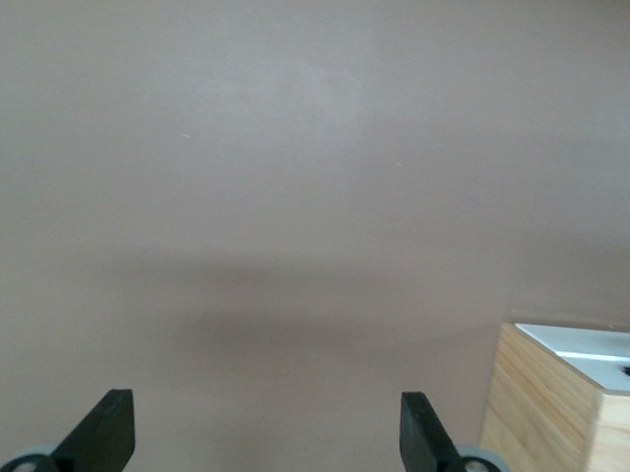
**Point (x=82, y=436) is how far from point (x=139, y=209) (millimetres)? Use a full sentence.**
The 3D distance between point (x=139, y=209) and point (x=82, y=436) comes to 492 mm.

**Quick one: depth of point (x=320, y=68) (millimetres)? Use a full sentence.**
The range from the camera to point (x=320, y=68) is 565 mm.

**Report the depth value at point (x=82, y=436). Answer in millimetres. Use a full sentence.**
Measured from the camera, point (x=82, y=436) is 119 mm away.

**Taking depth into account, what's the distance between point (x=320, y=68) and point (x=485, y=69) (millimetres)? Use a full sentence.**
The distance of point (x=320, y=68) from point (x=485, y=69) is about 212 mm.

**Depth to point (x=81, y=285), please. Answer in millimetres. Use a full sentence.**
Point (x=81, y=285) lies at roughly 584 mm from the camera.

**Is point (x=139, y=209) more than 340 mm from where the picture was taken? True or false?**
True.

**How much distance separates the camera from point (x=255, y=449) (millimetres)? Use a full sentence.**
Seen from the camera, point (x=255, y=449) lies at a depth of 642 mm.

